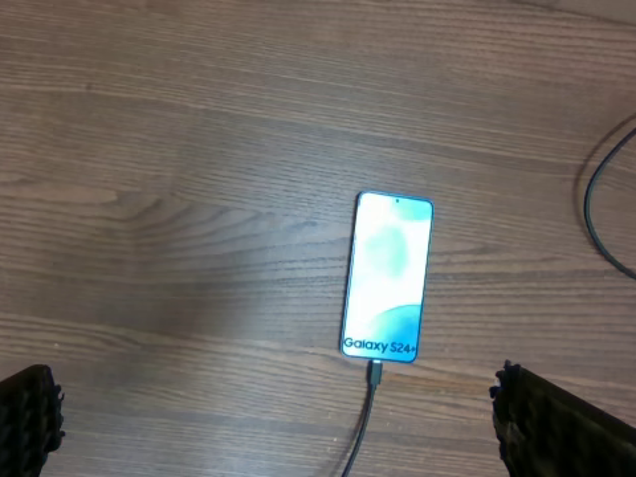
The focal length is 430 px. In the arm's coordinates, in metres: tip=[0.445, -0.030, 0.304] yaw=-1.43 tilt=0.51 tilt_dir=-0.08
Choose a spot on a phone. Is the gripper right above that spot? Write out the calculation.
Phone: at (392, 224)
Going straight down, the gripper lands at: (222, 289)
Offset right in the picture ≈ 0.160 m
Offset up in the picture ≈ 0.063 m
Picture right, in the arm's axes = (cos(yaw), sin(yaw)) = (cos(-1.43), sin(-1.43)) = (0.140, -0.990)
Picture up, in the arm's axes = (-sin(yaw), cos(yaw)) = (0.990, 0.140)
Move = offset right · picture right + offset up · picture up = 0.160 · (0.140, -0.990) + 0.063 · (0.990, 0.140) = (0.085, -0.150) m
Target = tip + move = (0.445, -0.030) + (0.085, -0.150) = (0.530, -0.180) m
Distance to move = √(0.085² + (-0.150)²) = 0.172 m
Lined up (within 0.02 m)? 0.172 ≥ 0.02, so no
